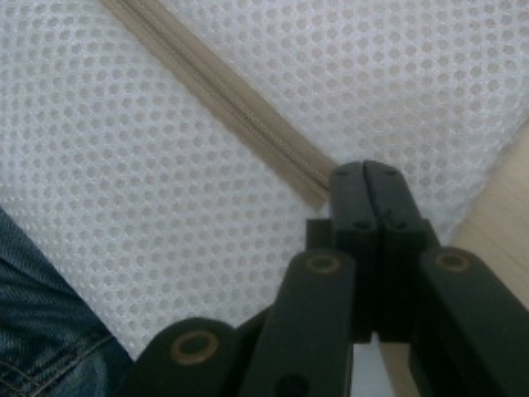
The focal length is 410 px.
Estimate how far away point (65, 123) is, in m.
0.104
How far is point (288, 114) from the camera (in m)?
0.096
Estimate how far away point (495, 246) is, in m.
0.103
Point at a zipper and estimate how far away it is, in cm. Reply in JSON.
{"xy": [208, 86], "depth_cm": 9.9}
